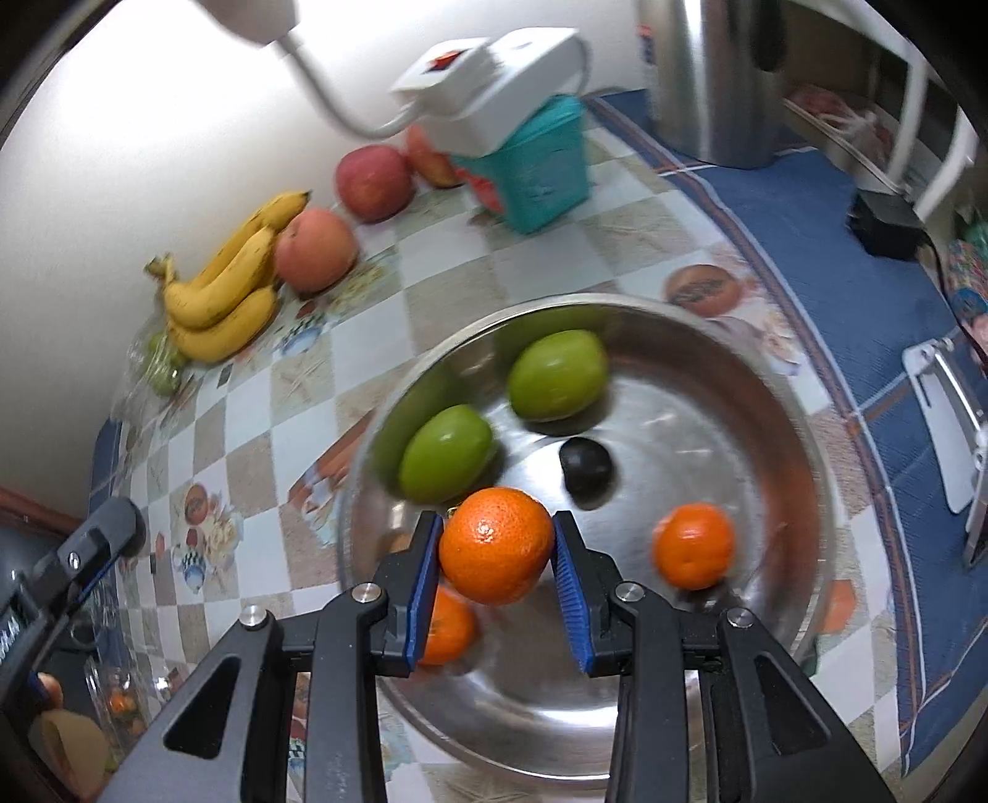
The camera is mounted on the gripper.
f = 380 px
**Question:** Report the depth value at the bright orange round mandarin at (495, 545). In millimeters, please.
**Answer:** Roughly 95mm.

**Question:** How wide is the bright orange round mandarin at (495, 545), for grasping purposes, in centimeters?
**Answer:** roughly 2.9cm

